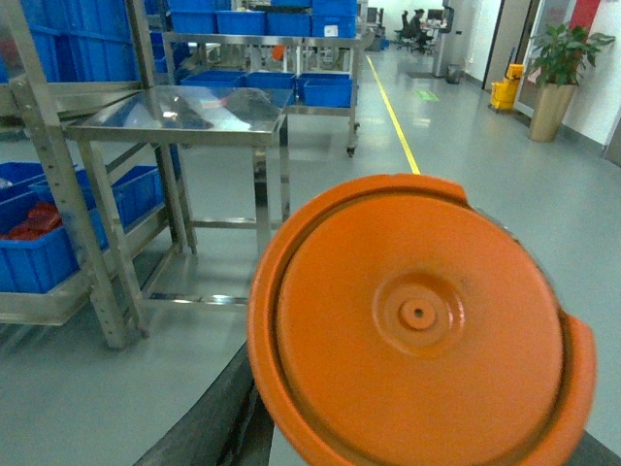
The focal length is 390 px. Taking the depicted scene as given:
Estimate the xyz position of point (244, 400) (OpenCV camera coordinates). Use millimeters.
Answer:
(-13, 29, 71)

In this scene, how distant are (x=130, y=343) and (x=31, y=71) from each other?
928 mm

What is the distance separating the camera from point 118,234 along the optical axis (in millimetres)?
1195

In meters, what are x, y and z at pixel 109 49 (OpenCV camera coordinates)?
(-0.721, -0.665, 1.338)

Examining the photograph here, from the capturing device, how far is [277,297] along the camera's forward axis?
0.07 metres

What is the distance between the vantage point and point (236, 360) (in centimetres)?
7.7

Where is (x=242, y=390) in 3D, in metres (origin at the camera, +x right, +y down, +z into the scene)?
(-0.014, 0.027, 0.070)

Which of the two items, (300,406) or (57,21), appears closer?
(300,406)

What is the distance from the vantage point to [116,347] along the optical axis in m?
1.36

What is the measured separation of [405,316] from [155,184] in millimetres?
1917

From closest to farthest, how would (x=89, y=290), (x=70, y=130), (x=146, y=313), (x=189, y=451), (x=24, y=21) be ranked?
(x=189, y=451) → (x=24, y=21) → (x=70, y=130) → (x=89, y=290) → (x=146, y=313)

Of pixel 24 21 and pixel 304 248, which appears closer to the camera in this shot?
pixel 304 248

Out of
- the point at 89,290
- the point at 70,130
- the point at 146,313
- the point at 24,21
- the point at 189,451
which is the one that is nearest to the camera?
the point at 189,451

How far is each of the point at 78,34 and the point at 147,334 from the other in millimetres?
1016

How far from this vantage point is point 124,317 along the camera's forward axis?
1.48 m

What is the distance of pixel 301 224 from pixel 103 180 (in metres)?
1.20

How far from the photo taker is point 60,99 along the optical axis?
3.300 feet

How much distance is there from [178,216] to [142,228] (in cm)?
21.4

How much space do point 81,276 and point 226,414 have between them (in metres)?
1.32

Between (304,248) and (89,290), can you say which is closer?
(304,248)

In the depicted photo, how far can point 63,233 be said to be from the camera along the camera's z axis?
1126mm

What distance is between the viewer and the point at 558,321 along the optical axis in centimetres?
6.8

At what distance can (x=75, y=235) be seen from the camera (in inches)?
43.60
